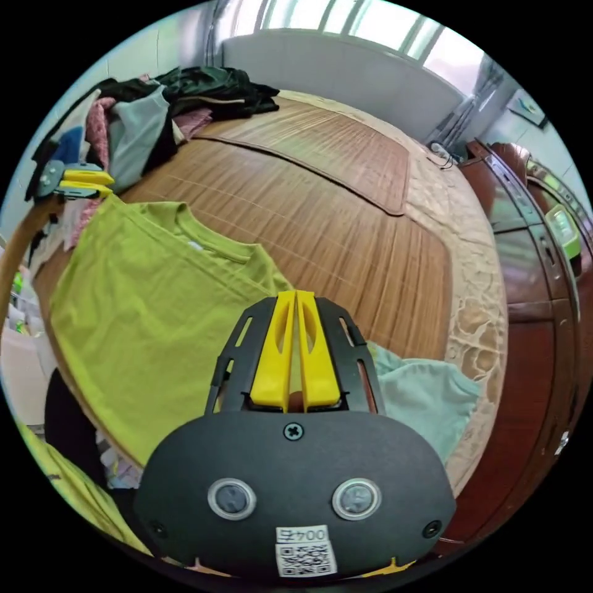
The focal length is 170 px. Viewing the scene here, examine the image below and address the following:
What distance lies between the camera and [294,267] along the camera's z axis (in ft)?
0.982

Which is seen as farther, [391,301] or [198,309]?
[391,301]

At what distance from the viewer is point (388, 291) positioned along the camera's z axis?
1.067ft

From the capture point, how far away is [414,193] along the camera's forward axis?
0.452 metres

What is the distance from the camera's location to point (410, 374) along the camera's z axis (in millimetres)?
258

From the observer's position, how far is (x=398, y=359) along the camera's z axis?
26.3 cm

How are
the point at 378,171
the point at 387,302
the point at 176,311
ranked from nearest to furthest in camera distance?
the point at 176,311 < the point at 387,302 < the point at 378,171

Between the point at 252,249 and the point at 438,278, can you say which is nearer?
the point at 252,249

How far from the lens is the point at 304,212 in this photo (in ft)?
1.113

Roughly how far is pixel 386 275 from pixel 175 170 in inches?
23.95

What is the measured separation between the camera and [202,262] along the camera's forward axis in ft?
0.913

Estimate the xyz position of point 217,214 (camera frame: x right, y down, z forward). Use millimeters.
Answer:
(-159, -176, 306)

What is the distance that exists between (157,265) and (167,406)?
25.3 centimetres

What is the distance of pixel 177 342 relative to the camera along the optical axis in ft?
0.779

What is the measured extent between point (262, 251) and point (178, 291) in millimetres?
165

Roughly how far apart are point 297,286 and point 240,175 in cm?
31.2

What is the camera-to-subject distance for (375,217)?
374 millimetres

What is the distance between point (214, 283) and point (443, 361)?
0.511 m

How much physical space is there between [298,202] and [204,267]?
23.7 cm

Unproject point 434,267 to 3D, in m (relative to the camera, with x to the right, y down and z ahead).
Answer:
(0.372, -0.087, 0.368)

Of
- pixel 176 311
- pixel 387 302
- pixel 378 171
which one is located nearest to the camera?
pixel 176 311

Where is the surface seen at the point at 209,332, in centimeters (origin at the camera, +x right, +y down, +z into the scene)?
(-13.5, 5.1, 25.2)

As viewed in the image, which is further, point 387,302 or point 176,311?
point 387,302
